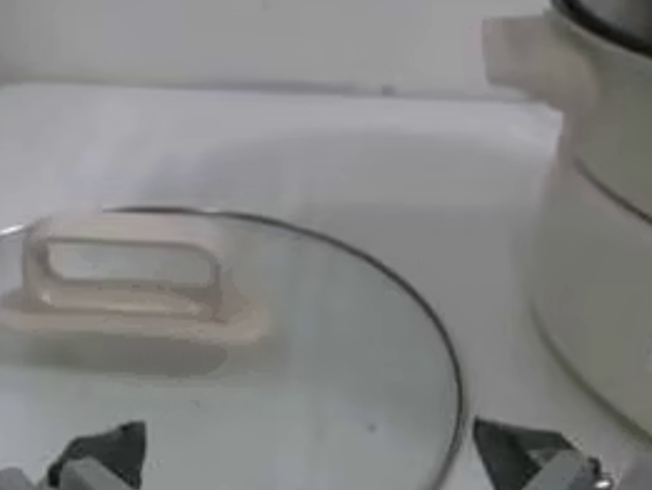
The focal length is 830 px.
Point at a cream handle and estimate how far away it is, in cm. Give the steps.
Position in the image: (116, 231)
Edge pixels: (123, 314), (129, 214)
Apparent size = √((129 - 123)² + (314 - 214)²) = 100 px
True size ≈ 4.3 cm
Depth = focal length × true size / apparent size = 830 × 4.3 / 100 = 35.7 cm
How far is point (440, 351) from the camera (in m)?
0.38
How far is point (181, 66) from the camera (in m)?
0.70
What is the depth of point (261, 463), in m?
0.32
